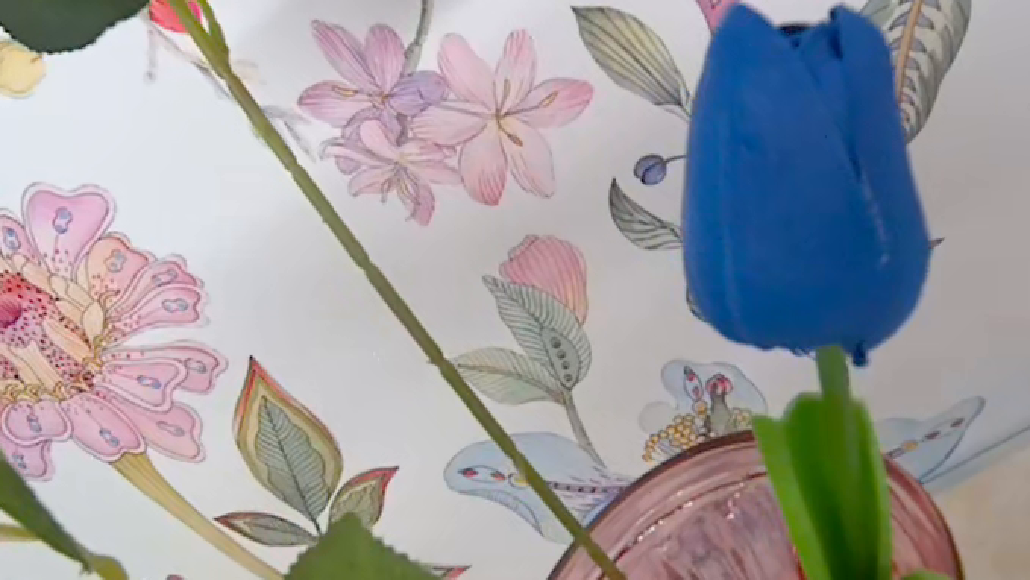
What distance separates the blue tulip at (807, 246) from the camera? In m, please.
0.130

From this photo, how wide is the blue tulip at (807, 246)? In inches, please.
1.2

